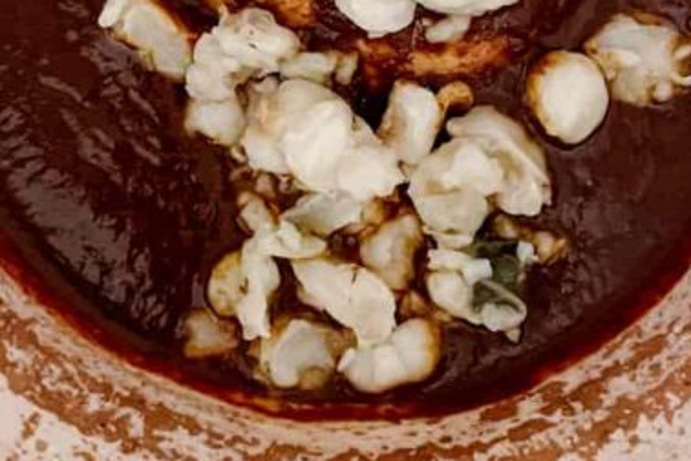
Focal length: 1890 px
From one end to the other, the white popcorn piece at [318, 143] is roughly 1.0 inches.
For the white popcorn piece at [318, 143], the width is 0.6 inches.
